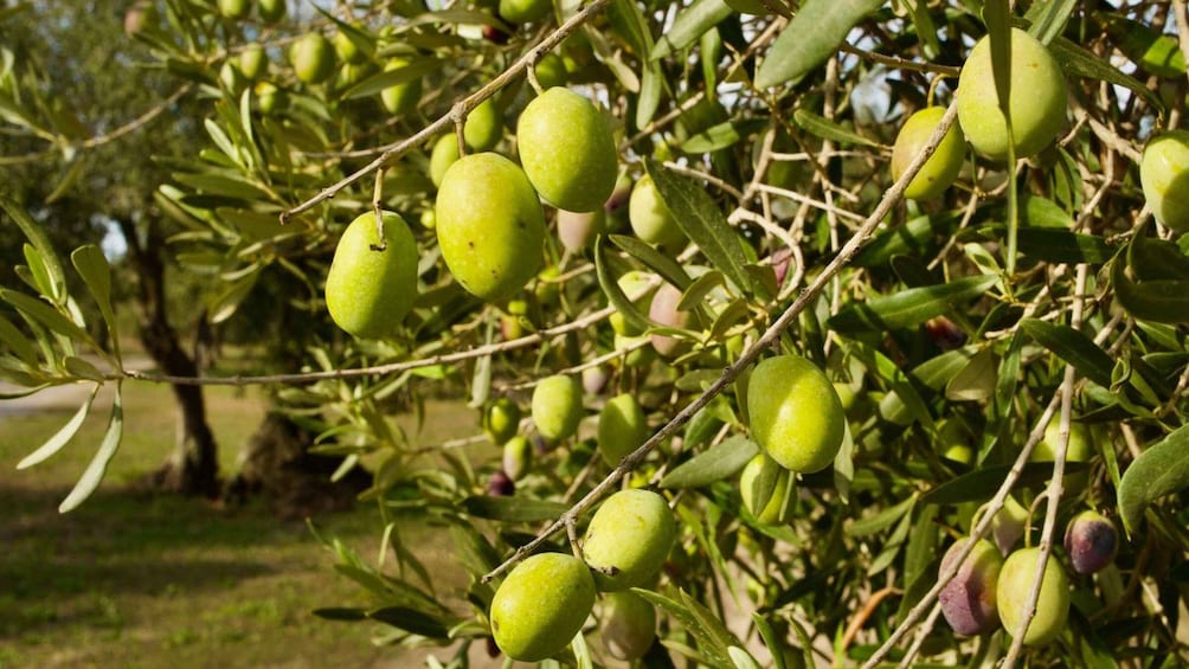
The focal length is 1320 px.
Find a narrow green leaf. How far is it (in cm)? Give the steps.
Position in the image: (907, 306)
Edge pixels: (830, 327), (997, 281)
Span in the image = √((997 - 830)² + (327 - 281)²) = 173 px
Actual span ≈ 4.0 cm
Distance = focal length · actual span / span in the image = 1320 · 4.0 / 173 = 30.5 cm
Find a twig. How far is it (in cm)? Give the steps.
Position in the image: (746, 354)
Edge pixels: (482, 579), (956, 115)
Span in the image = √((956 - 482)² + (579 - 115)²) = 663 px
Actual span ≈ 11.5 cm
Distance = focal length · actual span / span in the image = 1320 · 11.5 / 663 = 22.9 cm
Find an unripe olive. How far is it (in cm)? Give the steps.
Position in the image: (489, 226)
Edge pixels: (477, 153), (502, 298)
Span in the image = √((502 - 477)² + (298 - 153)²) = 147 px
Actual span ≈ 2.6 cm
Distance = focal length · actual span / span in the image = 1320 · 2.6 / 147 = 23.3 cm
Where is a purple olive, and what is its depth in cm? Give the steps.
Position in the image: (971, 589)
Edge pixels: (968, 636), (978, 540)
Span in the image = √((978 - 968)² + (636 - 540)²) = 97 px
Actual span ≈ 2.2 cm
Distance = focal length · actual span / span in the image = 1320 · 2.2 / 97 = 29.9 cm
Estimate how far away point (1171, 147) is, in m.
0.243
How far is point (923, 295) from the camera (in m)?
0.300
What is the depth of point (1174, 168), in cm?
24.1
